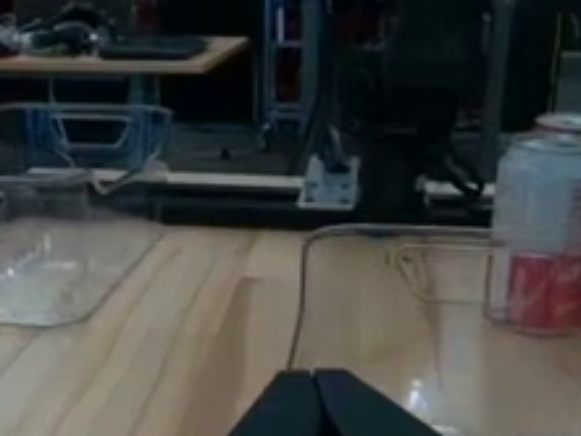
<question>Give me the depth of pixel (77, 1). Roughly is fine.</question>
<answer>about 299 centimetres</answer>
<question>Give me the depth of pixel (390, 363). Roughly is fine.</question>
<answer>about 52 centimetres</answer>
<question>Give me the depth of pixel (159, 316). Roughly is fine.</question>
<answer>about 58 centimetres</answer>
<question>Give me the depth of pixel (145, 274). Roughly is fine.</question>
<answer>about 66 centimetres</answer>
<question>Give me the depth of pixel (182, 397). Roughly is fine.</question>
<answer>about 48 centimetres</answer>
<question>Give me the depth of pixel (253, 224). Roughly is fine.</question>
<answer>about 77 centimetres</answer>
